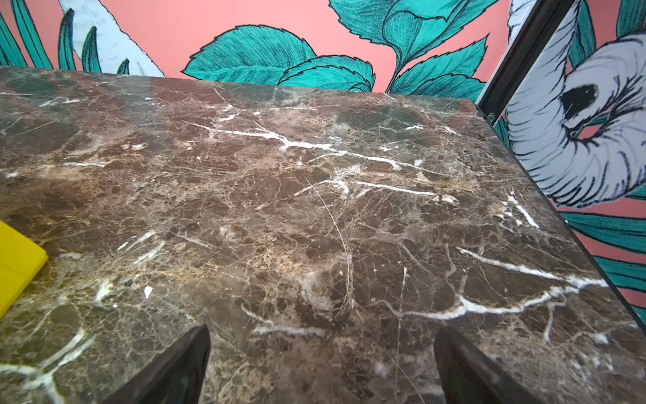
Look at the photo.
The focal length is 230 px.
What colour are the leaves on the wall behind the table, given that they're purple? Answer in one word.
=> Teal
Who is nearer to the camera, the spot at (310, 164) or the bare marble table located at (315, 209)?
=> bare marble table located at (315, 209)
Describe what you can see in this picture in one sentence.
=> A brown marble-patterned surface with white veins stretches out in front of a pink wall decorated with leaves, with part of a yellow object at the left edge and dark gripper fingers at the bottom.
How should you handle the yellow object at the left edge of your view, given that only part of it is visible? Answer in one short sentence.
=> Move the camera left to see all of it before trying to grasp it.
